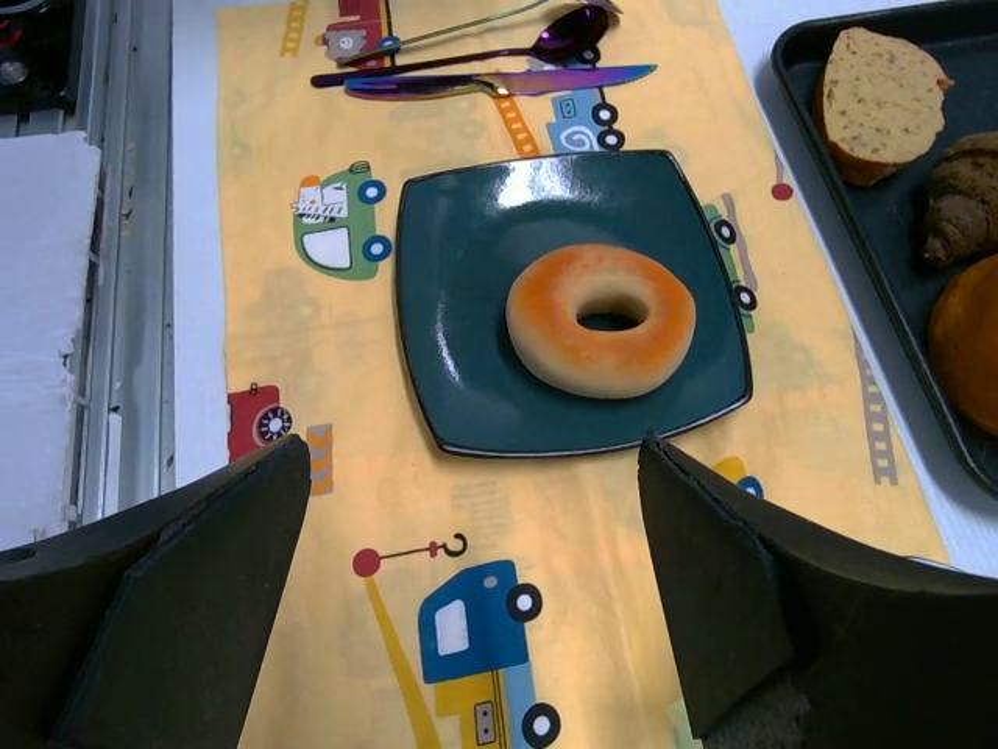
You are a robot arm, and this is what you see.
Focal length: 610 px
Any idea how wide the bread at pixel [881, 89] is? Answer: 7.8 centimeters.
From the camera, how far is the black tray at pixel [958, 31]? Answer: 43.8 centimeters.
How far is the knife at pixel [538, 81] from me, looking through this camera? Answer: 42.2 centimeters.
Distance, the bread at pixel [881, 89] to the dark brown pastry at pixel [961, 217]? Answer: 10.6 centimeters.
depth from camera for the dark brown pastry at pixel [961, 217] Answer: 35.3 centimeters.
